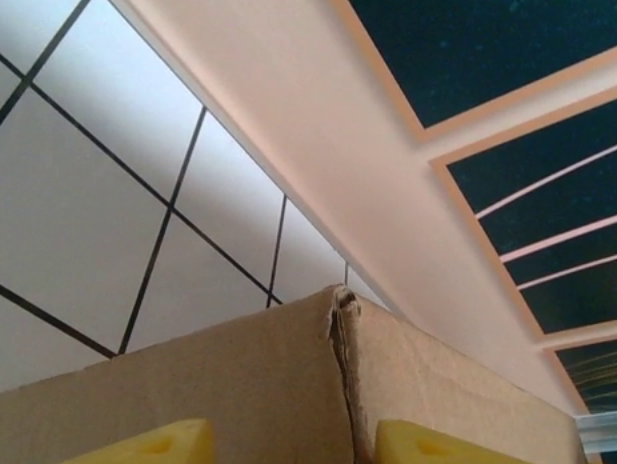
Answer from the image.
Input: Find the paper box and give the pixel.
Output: 261,411
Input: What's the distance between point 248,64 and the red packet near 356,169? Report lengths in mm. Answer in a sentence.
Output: There isn't a red packet in this view.
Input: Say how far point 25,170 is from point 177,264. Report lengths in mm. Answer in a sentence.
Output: That's roughly 96 millimetres.
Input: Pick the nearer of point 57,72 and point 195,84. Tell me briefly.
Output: Closer: point 57,72
